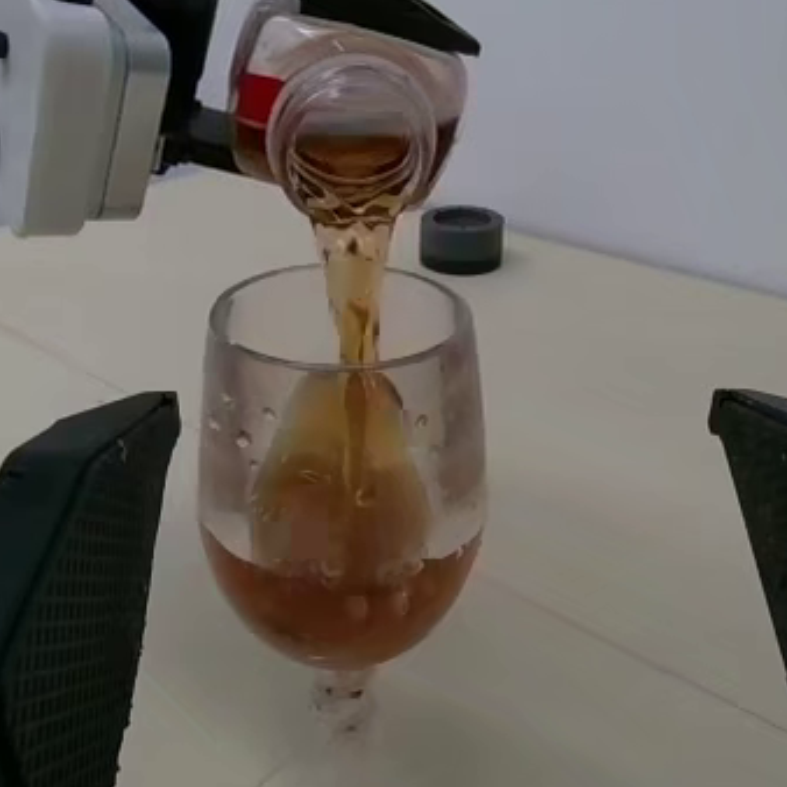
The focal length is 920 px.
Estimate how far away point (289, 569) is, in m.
0.213
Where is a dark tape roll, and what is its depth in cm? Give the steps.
Location: (459, 238)
Opposite edges: (420, 240), (501, 240)
Size in the image = 501 - 420 = 81 px
Physical size: about 6.1 cm
Distance from the camera = focal length * physical size / size in the image = 920 * 6.1 / 81 = 69.3 cm
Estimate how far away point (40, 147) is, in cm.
17.7
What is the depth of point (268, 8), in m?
0.227
